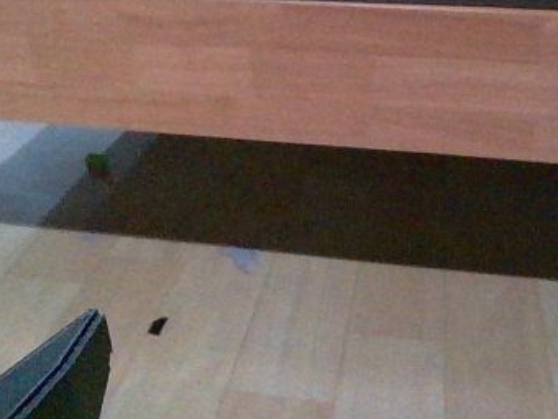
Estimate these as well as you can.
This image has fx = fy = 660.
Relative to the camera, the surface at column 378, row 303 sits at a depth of 88.9 centimeters.
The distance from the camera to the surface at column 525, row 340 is 81.4 centimeters.
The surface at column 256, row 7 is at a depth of 70.1 centimeters.
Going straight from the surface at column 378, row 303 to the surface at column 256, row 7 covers 42.4 centimeters.
